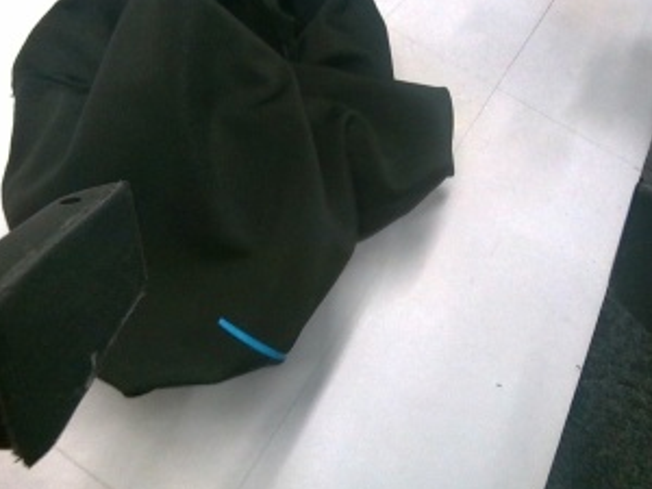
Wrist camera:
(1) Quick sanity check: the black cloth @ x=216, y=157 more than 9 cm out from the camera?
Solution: Yes.
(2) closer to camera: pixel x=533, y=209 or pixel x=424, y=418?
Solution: Pixel x=424, y=418.
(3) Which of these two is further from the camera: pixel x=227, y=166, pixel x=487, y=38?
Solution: Pixel x=487, y=38.
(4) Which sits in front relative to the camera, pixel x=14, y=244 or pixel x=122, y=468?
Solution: Pixel x=14, y=244.
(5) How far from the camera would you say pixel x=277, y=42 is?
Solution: About 23.9 cm.
